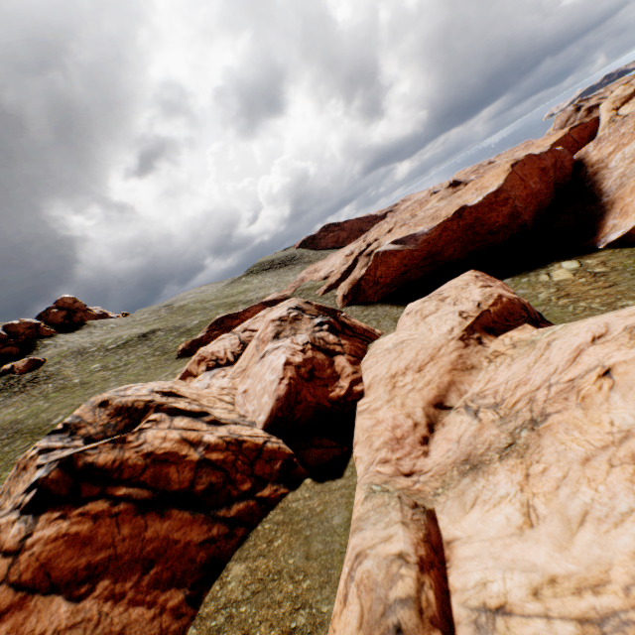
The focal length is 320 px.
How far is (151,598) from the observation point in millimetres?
11648

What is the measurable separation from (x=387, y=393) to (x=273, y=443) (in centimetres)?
684

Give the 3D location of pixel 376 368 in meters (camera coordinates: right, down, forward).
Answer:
(3.82, 3.30, 20.53)

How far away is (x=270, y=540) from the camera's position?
44.2ft

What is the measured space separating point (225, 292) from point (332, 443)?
188ft

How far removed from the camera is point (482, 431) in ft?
43.9

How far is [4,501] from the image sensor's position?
14.2 m

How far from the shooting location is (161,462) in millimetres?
14906

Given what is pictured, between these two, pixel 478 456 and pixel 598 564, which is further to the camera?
pixel 478 456

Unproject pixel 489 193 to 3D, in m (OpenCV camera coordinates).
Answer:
(19.60, -14.07, 36.16)

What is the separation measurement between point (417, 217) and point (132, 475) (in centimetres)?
4556

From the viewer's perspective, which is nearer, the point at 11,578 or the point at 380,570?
the point at 380,570

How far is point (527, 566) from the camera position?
8.67m

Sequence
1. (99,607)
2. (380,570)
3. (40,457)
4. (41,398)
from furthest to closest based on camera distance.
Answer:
(41,398) > (40,457) > (99,607) > (380,570)

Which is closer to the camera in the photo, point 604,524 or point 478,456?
point 604,524

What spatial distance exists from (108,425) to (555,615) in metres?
19.5

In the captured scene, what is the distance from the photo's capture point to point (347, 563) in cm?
1052

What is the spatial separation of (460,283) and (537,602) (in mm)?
23144

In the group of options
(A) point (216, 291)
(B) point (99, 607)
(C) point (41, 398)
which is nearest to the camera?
(B) point (99, 607)

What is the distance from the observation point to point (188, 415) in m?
18.1

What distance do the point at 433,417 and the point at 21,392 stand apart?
5172cm

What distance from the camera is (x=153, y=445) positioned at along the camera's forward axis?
611 inches

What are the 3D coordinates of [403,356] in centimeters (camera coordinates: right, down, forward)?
(542, 247, 2005)
